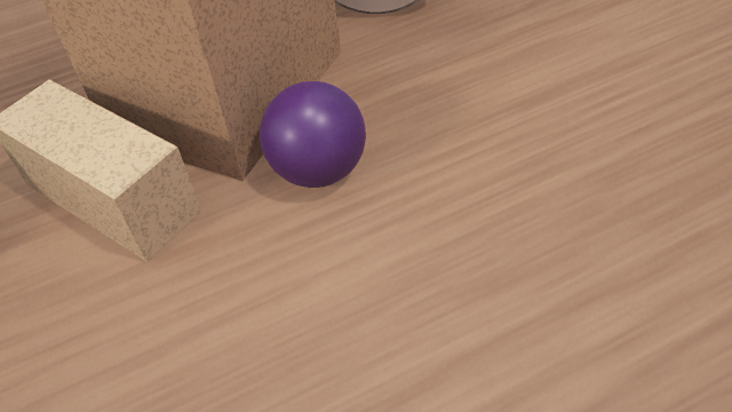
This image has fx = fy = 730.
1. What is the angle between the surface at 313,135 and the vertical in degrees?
41 deg
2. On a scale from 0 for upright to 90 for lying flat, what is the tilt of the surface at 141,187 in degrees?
0 deg
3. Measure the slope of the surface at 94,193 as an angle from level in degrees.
89 deg
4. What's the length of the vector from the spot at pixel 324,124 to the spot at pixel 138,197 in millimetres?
73 mm
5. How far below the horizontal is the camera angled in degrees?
49 deg
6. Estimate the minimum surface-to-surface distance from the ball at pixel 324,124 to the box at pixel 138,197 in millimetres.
30 mm
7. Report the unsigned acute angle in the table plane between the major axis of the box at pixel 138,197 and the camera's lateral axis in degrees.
36 deg
